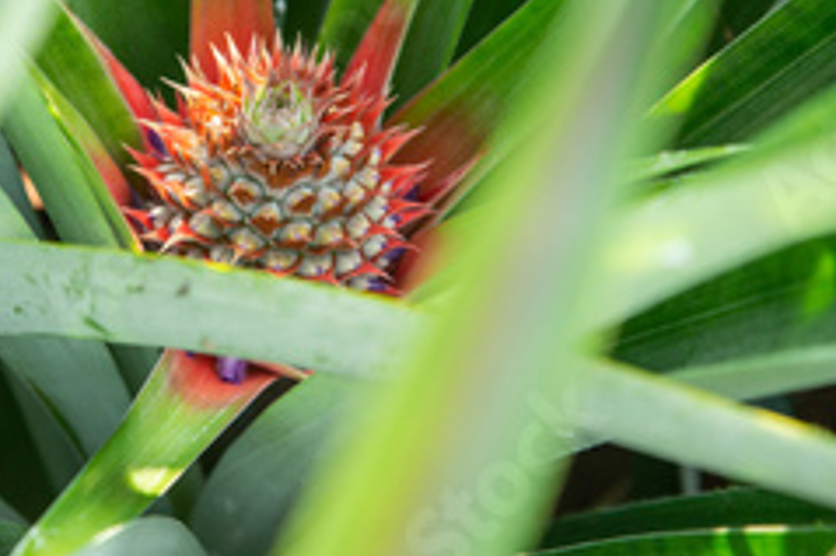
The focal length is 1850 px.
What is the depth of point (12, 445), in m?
0.525
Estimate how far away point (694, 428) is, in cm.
29.6
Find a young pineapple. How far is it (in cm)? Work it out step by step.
Pixel: (278, 169)
Endpoints: (145, 127), (418, 215)
Apparent size = √((418 − 145)² + (215 − 127)²) = 287 px
Real size ≈ 7.0 cm
Distance from the camera = focal length × real size ÷ apparent size = 1850 × 7.0 ÷ 287 = 45.1 cm
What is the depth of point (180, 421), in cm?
40.0
